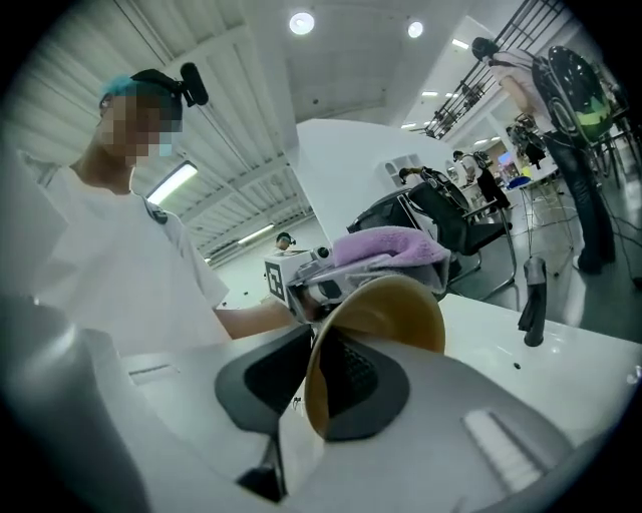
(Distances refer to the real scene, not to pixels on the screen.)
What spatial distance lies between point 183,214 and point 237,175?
1.35m

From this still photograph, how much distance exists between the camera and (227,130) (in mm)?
1379

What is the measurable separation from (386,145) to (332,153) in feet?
3.84

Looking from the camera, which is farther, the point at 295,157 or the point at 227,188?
the point at 227,188

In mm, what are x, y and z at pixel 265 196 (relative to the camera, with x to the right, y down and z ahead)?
(-1201, -1276, 3322)

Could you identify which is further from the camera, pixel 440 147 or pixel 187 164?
pixel 440 147

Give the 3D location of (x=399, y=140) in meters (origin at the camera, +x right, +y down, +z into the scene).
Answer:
(1.763, -2.369, 2.577)

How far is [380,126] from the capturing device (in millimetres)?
2641

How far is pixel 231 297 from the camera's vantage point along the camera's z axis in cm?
565.9

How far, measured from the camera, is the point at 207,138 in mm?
1315

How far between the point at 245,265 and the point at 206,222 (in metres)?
2.89

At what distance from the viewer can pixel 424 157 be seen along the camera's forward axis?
98.78 inches

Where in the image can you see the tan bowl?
[386,306]

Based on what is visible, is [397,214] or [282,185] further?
[282,185]

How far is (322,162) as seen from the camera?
2558 millimetres

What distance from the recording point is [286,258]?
205mm

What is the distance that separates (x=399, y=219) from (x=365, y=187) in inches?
60.07

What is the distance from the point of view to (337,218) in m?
1.79
